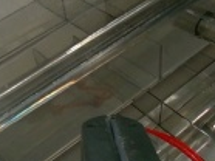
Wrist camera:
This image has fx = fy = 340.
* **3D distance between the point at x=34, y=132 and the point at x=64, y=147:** 1.2 centimetres
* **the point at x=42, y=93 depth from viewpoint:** 9.6 centimetres
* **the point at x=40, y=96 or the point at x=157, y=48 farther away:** the point at x=157, y=48
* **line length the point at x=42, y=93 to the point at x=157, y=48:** 4.9 centimetres
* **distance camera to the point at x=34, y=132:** 10.1 centimetres
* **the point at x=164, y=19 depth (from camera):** 12.0 centimetres
